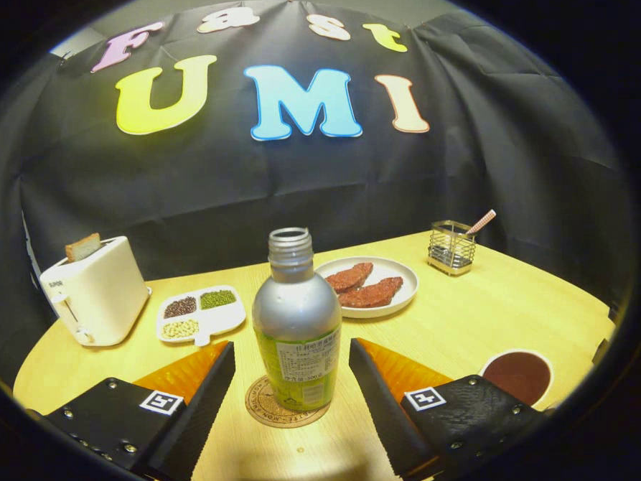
The silver bottle @ (297, 321) has a depth from the camera of 12.5 cm.
The straight-line distance between the round cork coaster @ (282, 414) and the wooden table @ (471, 321) is 29.5 cm.
A straight line from pixel (199, 185) to the silver bottle @ (297, 321) would be 53.6 cm long.
In this image, the depth of the white toaster @ (97, 291) is roughly 20.9 cm.
A string stretched from the white toaster @ (97, 291) to pixel (388, 169) would measure 80.6 cm.
